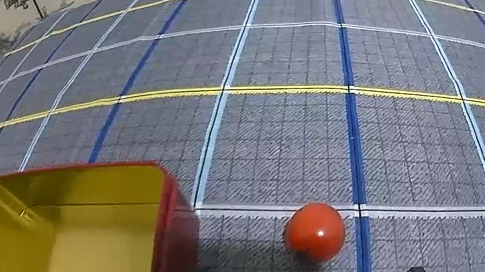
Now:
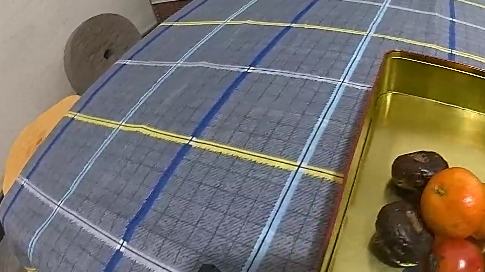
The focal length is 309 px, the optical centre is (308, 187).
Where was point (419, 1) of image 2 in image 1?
[136, 25]
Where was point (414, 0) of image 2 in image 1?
[131, 26]
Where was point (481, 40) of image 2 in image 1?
[178, 57]
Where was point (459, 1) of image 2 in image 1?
[193, 0]
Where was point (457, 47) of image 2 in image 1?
[133, 88]
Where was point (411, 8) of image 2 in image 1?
[119, 42]
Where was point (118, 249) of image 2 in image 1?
out of view
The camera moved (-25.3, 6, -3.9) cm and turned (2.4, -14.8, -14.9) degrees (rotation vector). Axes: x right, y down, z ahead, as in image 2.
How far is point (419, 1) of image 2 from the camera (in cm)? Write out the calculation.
Same point in image 1: (136, 25)
Lens distortion: too large to triangulate
Estimated depth ~ 40.5 cm
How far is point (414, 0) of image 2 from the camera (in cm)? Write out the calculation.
Same point in image 1: (131, 26)
Lens distortion: too large to triangulate
Estimated depth ~ 40.8 cm
